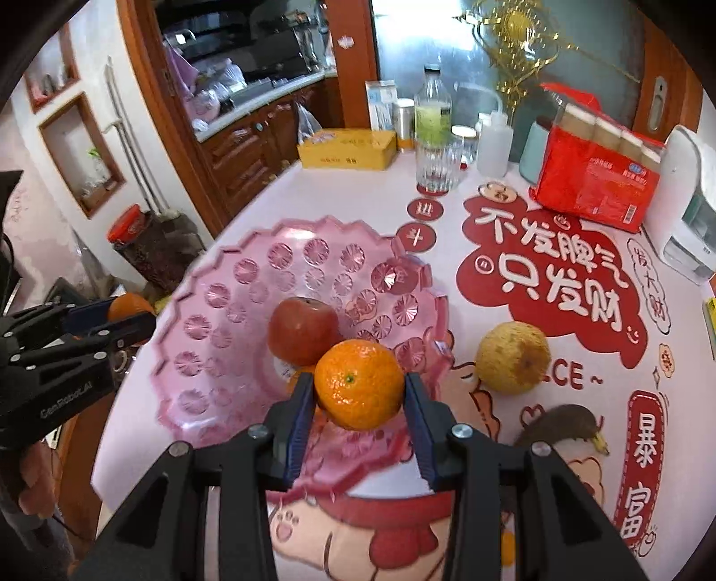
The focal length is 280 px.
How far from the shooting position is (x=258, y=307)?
29.7cm

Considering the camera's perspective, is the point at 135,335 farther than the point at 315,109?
No

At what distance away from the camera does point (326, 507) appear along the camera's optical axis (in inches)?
7.53

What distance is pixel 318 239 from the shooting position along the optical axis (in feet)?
0.967

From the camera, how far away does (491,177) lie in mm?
440

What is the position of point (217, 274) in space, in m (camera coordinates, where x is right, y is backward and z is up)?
(-0.162, -0.281, 0.038)

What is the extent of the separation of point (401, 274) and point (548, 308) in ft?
0.643

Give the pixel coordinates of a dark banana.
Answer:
[560, 425]

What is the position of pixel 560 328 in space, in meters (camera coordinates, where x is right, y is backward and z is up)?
(0.238, -0.259, -0.025)

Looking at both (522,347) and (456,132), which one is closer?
(522,347)

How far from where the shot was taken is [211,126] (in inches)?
35.12

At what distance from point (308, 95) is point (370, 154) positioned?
5.218ft

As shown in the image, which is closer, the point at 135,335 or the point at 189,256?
the point at 135,335

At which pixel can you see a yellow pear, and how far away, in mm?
[513,358], 194 mm

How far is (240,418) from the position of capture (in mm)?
220

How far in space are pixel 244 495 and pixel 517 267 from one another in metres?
0.368

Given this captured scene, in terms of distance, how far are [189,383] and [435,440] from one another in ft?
0.796

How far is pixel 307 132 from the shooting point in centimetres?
148.9

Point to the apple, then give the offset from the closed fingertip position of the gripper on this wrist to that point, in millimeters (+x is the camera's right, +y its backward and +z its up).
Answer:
[302,330], offset (-48, -97, 18)

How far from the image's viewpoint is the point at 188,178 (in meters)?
0.890
